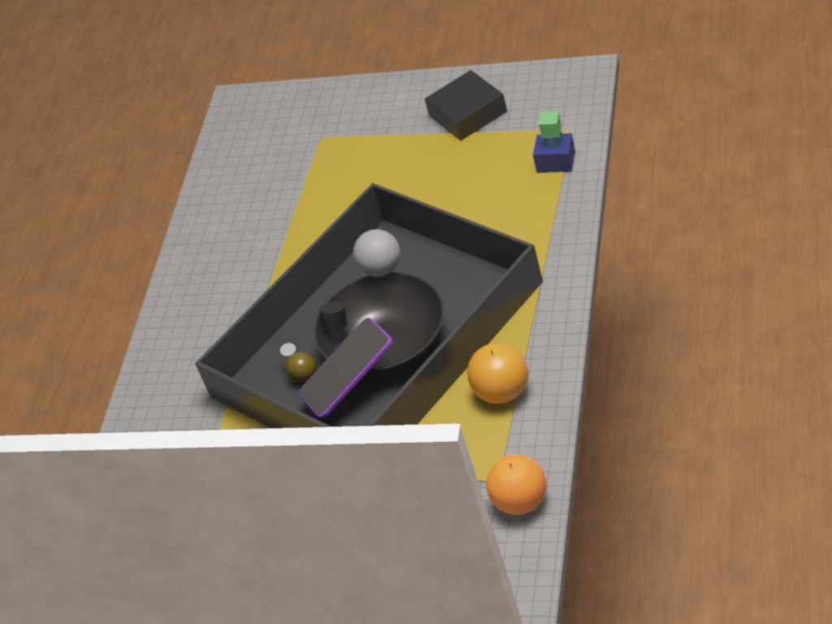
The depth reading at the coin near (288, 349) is 8 feet.
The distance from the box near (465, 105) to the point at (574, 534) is 3 feet.
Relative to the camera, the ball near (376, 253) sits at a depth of 8 feet.
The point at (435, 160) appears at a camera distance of 9 feet.
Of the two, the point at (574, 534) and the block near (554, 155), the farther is the point at (574, 534).
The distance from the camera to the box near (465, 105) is 9 feet.
